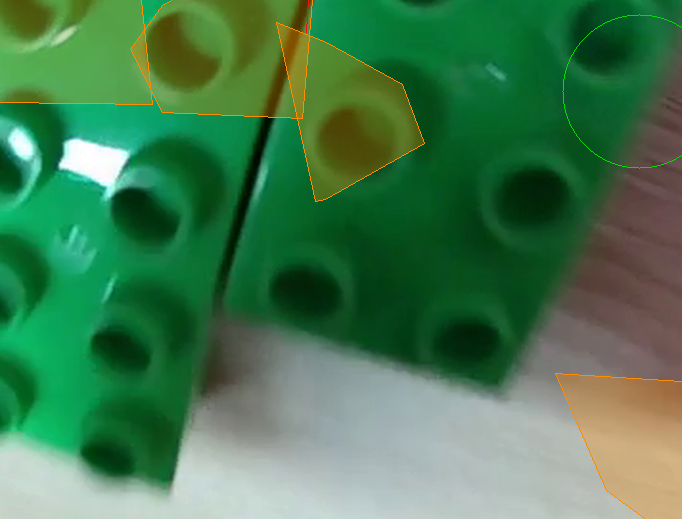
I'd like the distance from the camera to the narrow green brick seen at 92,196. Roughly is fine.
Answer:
Its depth is about 77 millimeters.
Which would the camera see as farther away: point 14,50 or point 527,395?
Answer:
Point 527,395 is the farther one.
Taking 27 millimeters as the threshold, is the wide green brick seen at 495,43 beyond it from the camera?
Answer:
Yep.
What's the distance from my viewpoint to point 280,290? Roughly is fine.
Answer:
Roughly 79 millimeters.
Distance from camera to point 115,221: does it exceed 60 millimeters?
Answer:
Yep.
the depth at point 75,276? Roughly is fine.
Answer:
82 millimeters or so.
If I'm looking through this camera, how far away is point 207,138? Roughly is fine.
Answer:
Around 74 millimeters.
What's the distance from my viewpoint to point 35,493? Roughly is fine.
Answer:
Close to 128 millimeters.
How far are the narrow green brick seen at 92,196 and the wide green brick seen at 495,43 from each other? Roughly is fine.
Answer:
Around 41 millimeters.
